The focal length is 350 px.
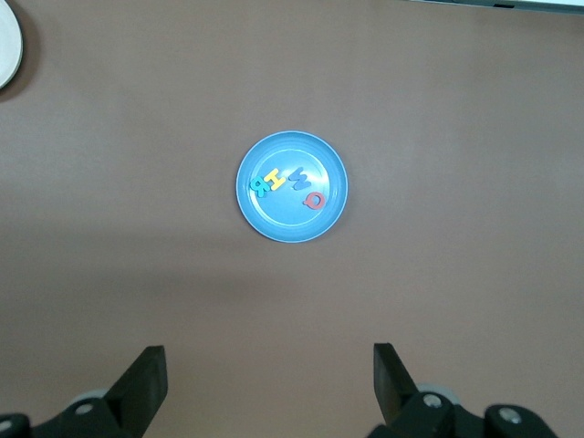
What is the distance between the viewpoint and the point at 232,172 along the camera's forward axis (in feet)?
2.111

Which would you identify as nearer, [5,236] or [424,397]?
[424,397]

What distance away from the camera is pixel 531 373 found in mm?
685

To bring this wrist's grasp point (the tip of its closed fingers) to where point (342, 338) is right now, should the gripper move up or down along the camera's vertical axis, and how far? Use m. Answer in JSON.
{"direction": "down", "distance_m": 0.164}

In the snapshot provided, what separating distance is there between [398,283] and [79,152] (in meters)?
0.633

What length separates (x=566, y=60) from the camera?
641 millimetres

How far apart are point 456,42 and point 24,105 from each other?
30.93 inches

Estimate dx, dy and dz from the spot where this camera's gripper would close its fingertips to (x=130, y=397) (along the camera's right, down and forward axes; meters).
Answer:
(-0.043, -0.001, -0.048)

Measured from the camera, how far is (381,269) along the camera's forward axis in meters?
0.663

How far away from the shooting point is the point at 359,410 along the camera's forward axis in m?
0.681

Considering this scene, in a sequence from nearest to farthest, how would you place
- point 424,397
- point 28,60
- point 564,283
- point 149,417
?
point 424,397 < point 149,417 < point 28,60 < point 564,283

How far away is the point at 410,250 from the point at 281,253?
0.791 ft

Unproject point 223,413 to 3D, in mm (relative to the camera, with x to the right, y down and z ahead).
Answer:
(-136, 372, 674)

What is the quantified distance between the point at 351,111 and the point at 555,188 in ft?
1.349

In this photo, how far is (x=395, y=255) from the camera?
661 mm

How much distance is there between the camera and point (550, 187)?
65.8 centimetres

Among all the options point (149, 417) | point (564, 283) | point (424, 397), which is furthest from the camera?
point (564, 283)

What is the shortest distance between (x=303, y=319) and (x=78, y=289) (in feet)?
1.392

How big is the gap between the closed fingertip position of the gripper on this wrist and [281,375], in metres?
0.561

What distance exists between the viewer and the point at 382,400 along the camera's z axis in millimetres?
134

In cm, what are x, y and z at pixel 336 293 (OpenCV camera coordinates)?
(7.9, 13.7, 66.4)

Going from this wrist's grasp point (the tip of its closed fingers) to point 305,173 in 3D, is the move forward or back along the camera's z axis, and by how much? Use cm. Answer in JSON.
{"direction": "forward", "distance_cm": 47.8}

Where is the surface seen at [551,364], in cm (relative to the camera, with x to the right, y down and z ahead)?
(50.4, 28.2, 68.4)

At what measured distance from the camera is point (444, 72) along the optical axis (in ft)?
2.095

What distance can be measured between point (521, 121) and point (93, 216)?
2.651 feet

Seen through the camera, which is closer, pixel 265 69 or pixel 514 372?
pixel 265 69
